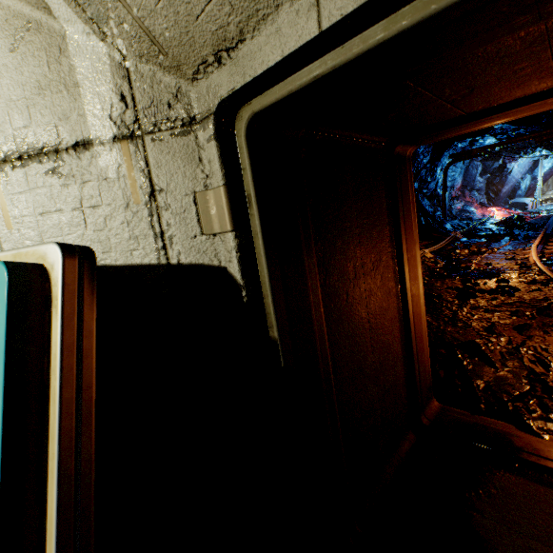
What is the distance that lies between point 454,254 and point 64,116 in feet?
33.8

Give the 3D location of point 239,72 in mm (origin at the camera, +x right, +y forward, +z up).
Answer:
(-127, 1046, 712)

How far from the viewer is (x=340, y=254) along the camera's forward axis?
185 cm

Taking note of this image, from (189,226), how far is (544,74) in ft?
5.86

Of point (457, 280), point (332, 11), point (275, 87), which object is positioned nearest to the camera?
point (332, 11)

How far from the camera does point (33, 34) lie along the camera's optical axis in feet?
4.22

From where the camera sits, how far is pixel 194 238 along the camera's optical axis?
136 cm

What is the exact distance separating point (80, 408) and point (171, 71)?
1.28m

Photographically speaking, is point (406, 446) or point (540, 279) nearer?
point (406, 446)

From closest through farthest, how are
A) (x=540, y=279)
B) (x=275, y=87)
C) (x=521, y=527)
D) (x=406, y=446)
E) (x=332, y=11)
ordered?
(x=332, y=11), (x=275, y=87), (x=521, y=527), (x=406, y=446), (x=540, y=279)

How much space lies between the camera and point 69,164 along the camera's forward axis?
1374mm

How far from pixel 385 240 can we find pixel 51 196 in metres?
2.03

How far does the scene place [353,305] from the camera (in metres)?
1.96

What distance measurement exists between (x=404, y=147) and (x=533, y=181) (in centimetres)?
2612

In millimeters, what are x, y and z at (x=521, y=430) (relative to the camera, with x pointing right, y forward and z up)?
(1910, 2344, -1197)

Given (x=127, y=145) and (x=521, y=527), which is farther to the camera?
(x=521, y=527)

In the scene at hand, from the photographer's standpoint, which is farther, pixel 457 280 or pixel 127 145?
pixel 457 280

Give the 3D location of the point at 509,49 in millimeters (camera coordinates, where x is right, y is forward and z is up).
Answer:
(852, 1056, 827)

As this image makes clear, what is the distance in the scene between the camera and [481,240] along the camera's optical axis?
35.2 ft

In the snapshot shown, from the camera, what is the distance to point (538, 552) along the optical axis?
5.30 ft

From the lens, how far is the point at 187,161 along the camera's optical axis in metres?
1.30

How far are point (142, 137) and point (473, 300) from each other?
552cm

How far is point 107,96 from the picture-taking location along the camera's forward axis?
129 cm
